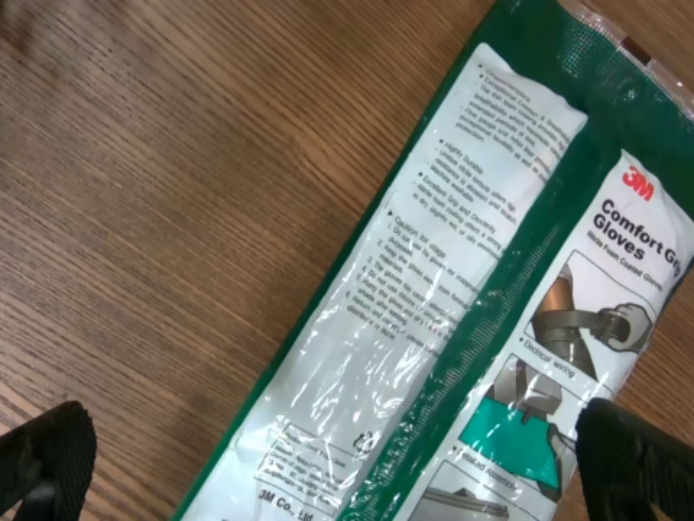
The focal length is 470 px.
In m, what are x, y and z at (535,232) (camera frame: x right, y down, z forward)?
(0.072, -0.011, 0.181)

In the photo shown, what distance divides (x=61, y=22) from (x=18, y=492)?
155 millimetres

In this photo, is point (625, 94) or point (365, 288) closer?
point (365, 288)

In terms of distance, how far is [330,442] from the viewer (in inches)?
6.39

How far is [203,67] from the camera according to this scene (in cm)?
16.7

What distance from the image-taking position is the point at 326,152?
177 mm

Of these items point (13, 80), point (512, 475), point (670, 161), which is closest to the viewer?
point (13, 80)

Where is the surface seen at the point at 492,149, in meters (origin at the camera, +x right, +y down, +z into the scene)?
(0.055, -0.042, 0.177)

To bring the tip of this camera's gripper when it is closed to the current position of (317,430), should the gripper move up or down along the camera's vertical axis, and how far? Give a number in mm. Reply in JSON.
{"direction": "down", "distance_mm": 24}

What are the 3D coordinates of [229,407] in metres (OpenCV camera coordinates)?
(-0.043, 0.053, 0.169)

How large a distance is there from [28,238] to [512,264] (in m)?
0.172

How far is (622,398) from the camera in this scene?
0.676 feet

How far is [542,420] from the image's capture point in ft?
0.589

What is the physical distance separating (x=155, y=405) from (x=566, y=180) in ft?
0.574

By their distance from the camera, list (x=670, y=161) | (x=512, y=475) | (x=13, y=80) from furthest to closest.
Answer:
(x=670, y=161) > (x=512, y=475) > (x=13, y=80)

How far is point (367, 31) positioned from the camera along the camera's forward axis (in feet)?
0.594

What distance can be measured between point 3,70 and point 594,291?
0.228 metres

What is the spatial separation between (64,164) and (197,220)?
48mm

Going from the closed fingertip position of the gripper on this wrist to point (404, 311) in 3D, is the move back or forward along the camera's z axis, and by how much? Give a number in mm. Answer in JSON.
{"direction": "forward", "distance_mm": 75}

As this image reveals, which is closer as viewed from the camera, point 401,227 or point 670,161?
point 401,227

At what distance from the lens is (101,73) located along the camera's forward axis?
6.30 inches

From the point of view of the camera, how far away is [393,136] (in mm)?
183

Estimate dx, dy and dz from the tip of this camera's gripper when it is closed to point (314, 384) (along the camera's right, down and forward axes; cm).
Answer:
(-0.8, 0.8, 6.3)

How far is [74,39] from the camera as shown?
0.519 ft

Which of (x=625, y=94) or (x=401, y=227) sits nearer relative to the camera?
(x=401, y=227)

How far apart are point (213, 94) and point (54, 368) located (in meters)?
0.110

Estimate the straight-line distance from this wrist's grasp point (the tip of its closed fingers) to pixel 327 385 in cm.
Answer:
6.6
